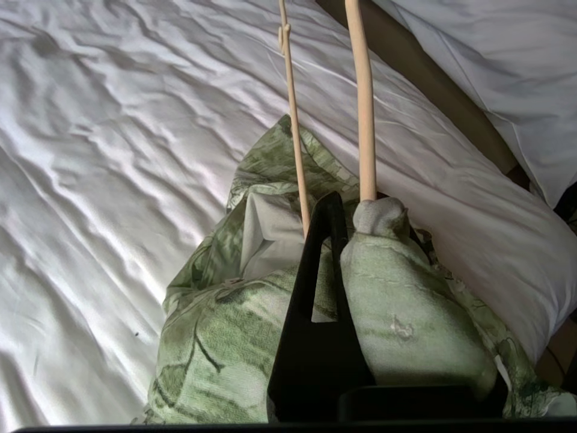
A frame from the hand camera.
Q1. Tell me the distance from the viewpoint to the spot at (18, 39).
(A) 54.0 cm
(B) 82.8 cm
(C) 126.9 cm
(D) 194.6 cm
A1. A

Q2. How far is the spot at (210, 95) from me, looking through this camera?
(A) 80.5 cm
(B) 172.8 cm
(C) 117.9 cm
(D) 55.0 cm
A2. D

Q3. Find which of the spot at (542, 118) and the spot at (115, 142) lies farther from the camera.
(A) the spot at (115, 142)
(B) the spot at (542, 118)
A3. B

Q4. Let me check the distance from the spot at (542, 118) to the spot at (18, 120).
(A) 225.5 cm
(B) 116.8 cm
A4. B

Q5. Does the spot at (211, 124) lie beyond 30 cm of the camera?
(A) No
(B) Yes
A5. B

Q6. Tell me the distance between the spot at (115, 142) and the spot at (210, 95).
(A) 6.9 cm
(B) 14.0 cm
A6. B

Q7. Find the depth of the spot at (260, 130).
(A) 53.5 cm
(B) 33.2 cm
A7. A

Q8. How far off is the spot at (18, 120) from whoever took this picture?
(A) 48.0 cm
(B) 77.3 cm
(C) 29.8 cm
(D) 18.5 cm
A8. A

